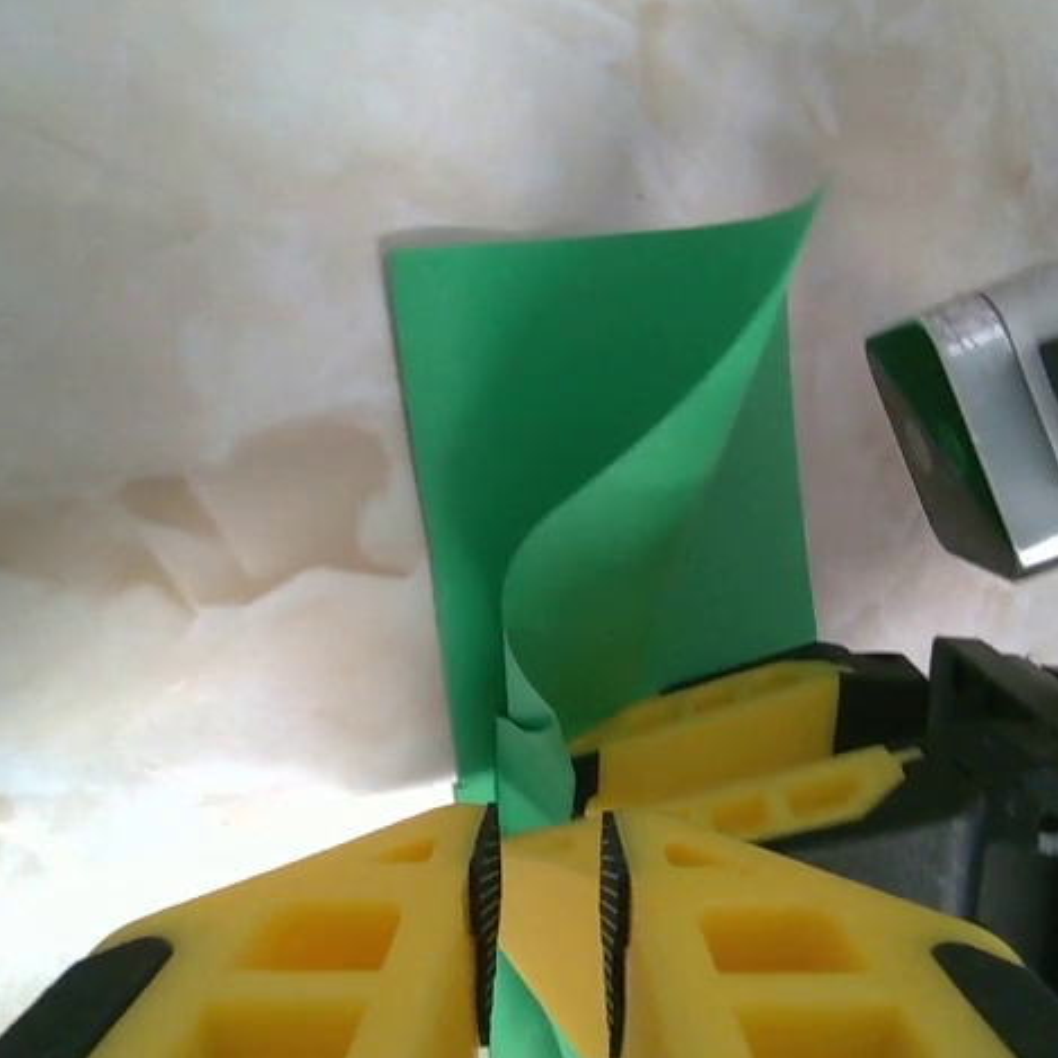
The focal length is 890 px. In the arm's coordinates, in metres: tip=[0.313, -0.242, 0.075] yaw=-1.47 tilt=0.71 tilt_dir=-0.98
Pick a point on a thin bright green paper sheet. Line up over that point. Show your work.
Thin bright green paper sheet: at (596, 382)
Spot straight below the gripper: (318, 696)
Offset right in the image ≈ 0.054 m
Offset up in the image ≈ 0.051 m
Image right, in the arm's axes = (cos(yaw), sin(yaw)) = (cos(-1.47), sin(-1.47)) = (0.101, -0.995)
Image up, in the arm's axes = (-sin(yaw), cos(yaw)) = (0.995, 0.101)
Move = offset right * image right + offset up * image up = 0.054 * (0.101, -0.995) + 0.051 * (0.995, 0.101) = (0.056, -0.049) m
New position = tip + move = (0.313, -0.242) + (0.056, -0.049) = (0.369, -0.291) m
Length of the move = sqrt(0.056^2 + (-0.049)^2) = 0.074 m
Lined up already (within 0.02 m)? 0.074 >= 0.02, so no
